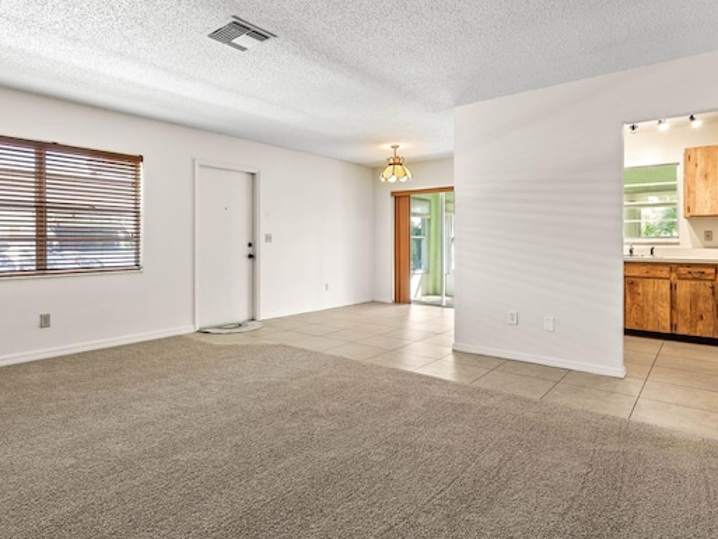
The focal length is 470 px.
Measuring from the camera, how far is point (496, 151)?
4.41m

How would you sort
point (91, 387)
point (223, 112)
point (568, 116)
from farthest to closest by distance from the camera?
point (223, 112) → point (568, 116) → point (91, 387)

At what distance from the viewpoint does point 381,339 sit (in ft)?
17.1

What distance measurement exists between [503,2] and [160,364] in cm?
372

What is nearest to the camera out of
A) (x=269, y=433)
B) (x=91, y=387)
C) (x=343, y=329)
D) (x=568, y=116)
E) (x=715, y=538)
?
(x=715, y=538)

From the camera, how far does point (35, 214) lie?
420 centimetres

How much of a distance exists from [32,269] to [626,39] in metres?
5.11

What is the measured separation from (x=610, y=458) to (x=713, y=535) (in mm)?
610

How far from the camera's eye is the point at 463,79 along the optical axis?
3.92 m

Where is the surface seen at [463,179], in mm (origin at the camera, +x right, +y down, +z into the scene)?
(1004, -863, 4598)

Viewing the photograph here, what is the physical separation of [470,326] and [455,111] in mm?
2107

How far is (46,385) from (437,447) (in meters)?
2.91

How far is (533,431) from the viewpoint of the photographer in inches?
105

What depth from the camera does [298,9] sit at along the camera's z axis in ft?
8.92

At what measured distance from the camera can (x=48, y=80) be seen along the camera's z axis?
378 cm

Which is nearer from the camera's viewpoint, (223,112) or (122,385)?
(122,385)

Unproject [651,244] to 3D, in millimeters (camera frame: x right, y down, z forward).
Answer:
(3614, -310, 6038)

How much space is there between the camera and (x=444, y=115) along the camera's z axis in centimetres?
506

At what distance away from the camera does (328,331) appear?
18.7 feet

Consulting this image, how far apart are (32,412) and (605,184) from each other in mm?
4446

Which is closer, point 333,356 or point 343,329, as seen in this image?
point 333,356

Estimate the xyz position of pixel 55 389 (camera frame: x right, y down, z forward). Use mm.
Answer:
(-2221, 880, 3300)

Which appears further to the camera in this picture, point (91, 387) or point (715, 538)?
point (91, 387)
